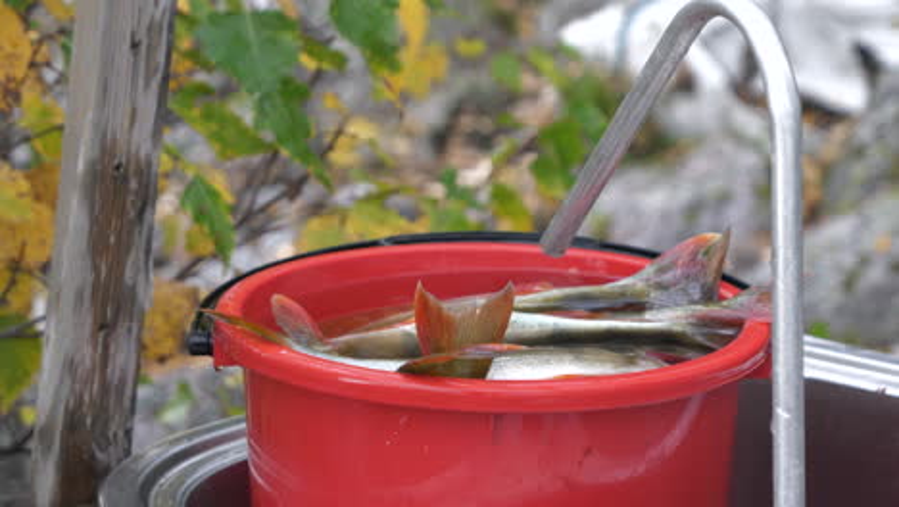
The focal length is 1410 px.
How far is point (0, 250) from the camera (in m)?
0.98
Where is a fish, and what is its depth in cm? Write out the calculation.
Location: (561, 329)
Endpoints: (292, 337), (769, 317)
Apparent size = √((769 − 292)² + (337 − 317)²) = 477 px
Actual size ≈ 24.0 cm
Distance from the camera = focal length × actual size / apparent size = 1410 × 24.0 / 477 = 70.9 cm
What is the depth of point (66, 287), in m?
0.80
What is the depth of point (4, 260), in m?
0.99
